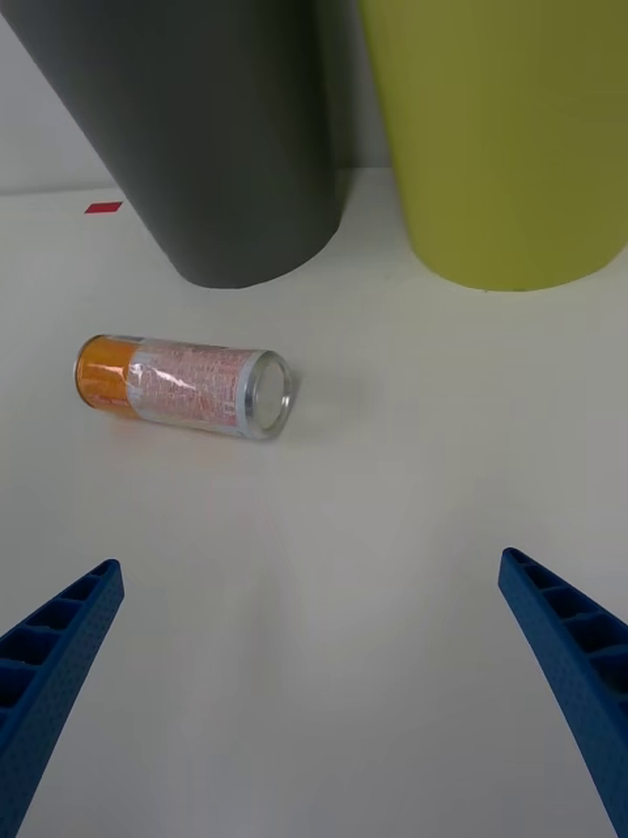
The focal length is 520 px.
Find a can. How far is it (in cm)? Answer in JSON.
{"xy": [185, 385], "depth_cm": 29.4}
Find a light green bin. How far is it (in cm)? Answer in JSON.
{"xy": [504, 130], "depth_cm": 25.3}
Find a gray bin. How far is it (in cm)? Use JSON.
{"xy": [195, 130], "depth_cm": 30.6}
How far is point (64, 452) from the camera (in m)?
0.352
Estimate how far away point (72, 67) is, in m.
0.284
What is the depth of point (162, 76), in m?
0.279
